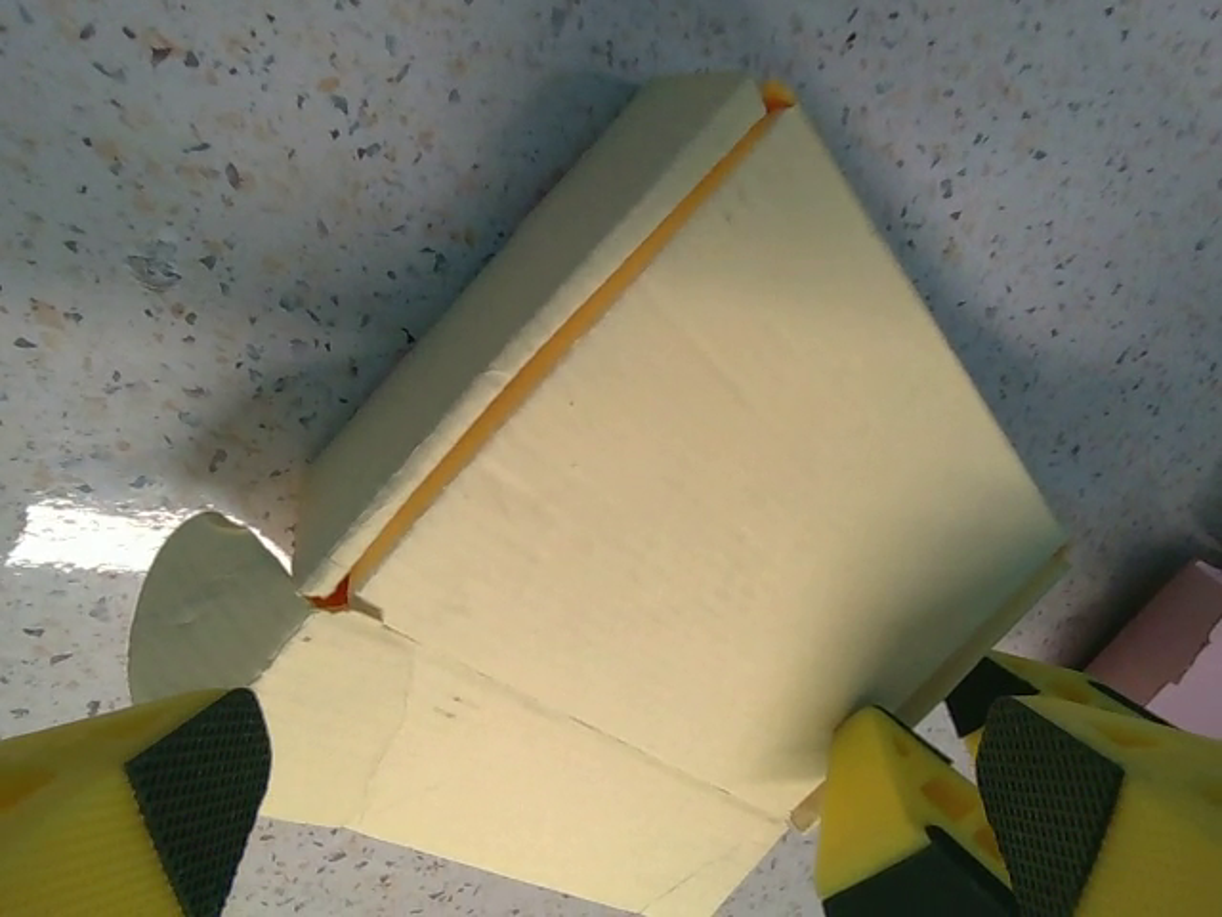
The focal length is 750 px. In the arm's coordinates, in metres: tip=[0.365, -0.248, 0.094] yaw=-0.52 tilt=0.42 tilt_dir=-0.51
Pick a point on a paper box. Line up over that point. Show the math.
Paper box: pixel (684, 497)
Spot straight below the gripper: (529, 568)
Error right in the picture ≈ 0.029 m
Error up in the picture ≈ 0.006 m
Picture right, in the arm's axes = (cos(yaw), sin(yaw)) = (cos(-0.52), sin(-0.52)) = (0.868, -0.497)
Picture up, in the arm's axes = (-sin(yaw), cos(yaw)) = (0.497, 0.868)
Move = error right × picture right + error up × picture up = 0.029 × (0.868, -0.497) + 0.006 × (0.497, 0.868) = (0.028, -0.009) m
Target = tip + move = (0.365, -0.248) + (0.028, -0.009) = (0.393, -0.257) m
Length of the move = √(0.028² + (-0.009)²) = 0.029 m
Lined up to begin with (within 0.02 m)? 0.029 ≥ 0.02, so no
